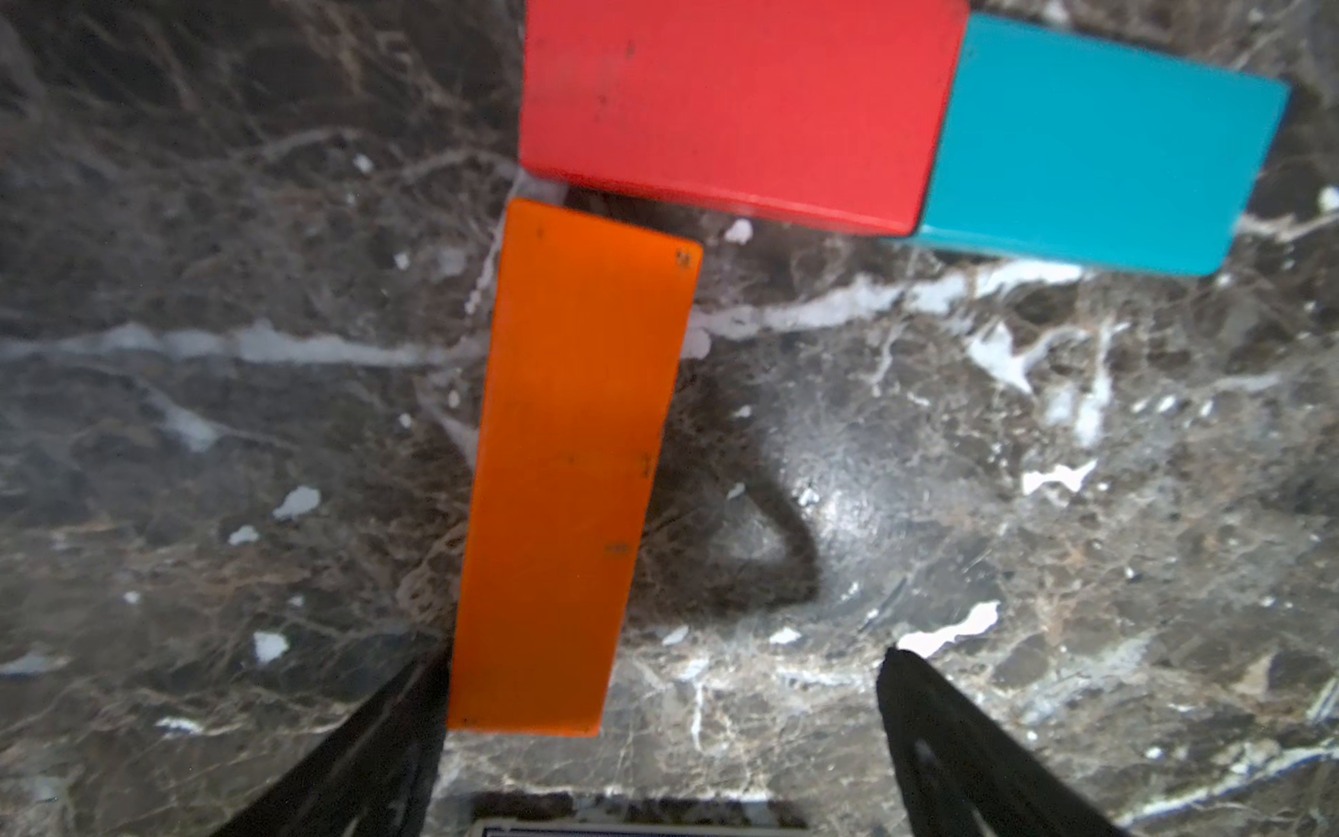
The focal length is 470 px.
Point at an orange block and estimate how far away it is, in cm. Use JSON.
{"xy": [597, 283], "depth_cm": 6.9}
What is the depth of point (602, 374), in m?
0.073
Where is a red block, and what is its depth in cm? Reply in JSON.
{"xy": [769, 109], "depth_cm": 6.6}
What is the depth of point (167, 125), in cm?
6.8
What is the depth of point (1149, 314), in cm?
10.1
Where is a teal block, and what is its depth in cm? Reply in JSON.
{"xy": [1104, 146], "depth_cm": 7.4}
